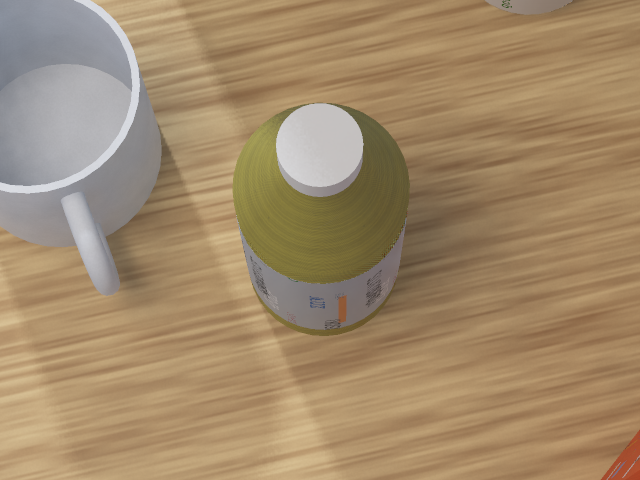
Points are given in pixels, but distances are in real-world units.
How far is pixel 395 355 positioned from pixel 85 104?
17.9cm

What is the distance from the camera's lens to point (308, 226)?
0.631m

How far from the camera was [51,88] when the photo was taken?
31.20 inches

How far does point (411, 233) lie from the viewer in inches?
30.67

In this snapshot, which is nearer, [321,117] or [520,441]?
[321,117]

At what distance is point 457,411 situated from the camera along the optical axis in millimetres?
760

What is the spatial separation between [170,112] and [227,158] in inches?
1.33

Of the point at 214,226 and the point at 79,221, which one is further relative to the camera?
the point at 214,226

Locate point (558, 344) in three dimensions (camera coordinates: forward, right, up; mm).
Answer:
(766, 104, -46)

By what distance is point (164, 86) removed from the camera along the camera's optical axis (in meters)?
0.797

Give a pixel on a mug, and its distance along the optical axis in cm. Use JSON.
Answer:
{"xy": [71, 128], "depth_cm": 78.8}

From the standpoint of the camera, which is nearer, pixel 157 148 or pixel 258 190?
pixel 258 190

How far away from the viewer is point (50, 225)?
741mm

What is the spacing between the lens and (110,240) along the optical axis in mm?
780

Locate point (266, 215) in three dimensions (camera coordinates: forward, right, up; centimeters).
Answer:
(63.9, -1.9, 0.9)

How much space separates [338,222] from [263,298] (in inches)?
4.96

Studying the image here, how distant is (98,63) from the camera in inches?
30.89

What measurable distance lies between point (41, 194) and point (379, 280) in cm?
13.8
